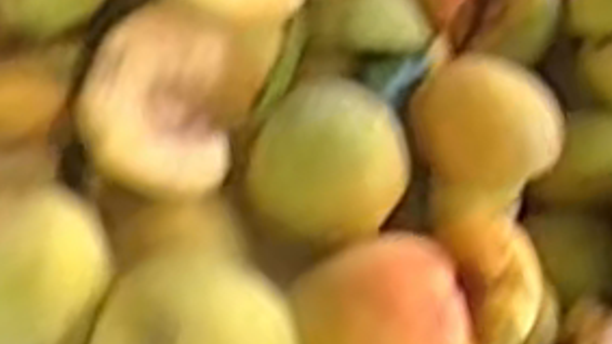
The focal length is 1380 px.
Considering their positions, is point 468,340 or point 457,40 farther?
point 457,40

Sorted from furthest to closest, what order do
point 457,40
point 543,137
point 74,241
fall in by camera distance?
point 457,40
point 543,137
point 74,241

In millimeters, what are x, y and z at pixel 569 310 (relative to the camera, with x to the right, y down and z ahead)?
(101, 53, 526)

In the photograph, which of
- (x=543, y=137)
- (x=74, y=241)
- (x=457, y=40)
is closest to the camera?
(x=74, y=241)

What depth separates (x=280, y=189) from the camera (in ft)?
1.64

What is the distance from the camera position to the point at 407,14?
54.8cm

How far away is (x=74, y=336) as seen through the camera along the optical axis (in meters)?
0.46

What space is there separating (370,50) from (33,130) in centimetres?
13.9

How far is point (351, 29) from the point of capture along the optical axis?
1.770 feet

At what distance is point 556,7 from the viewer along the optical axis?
564 millimetres

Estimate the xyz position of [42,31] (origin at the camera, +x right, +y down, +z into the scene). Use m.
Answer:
(-0.089, -0.048, 0.473)

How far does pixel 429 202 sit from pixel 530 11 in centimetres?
9.6

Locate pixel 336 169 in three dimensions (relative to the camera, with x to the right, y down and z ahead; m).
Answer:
(0.011, -0.001, 0.495)

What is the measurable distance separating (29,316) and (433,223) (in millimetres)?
151

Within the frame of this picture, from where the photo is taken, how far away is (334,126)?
0.50 m

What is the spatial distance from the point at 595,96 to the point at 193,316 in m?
0.21

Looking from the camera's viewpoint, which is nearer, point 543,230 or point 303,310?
point 303,310

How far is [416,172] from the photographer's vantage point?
1.684 feet

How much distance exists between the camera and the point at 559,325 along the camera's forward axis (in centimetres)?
51.8

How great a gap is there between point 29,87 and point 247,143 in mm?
81

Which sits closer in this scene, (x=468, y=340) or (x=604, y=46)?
(x=468, y=340)

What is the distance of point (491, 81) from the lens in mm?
514

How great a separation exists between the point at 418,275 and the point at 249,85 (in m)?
0.09
